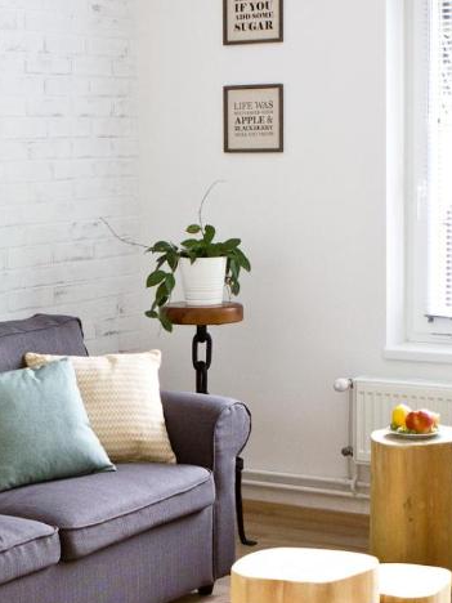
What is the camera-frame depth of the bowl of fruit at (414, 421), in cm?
479.3
